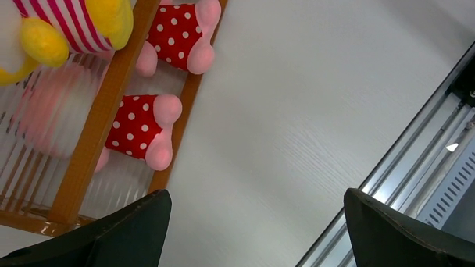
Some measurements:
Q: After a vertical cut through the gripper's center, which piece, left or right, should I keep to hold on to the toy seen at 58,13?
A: left
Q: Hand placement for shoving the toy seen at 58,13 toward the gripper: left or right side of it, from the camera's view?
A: left
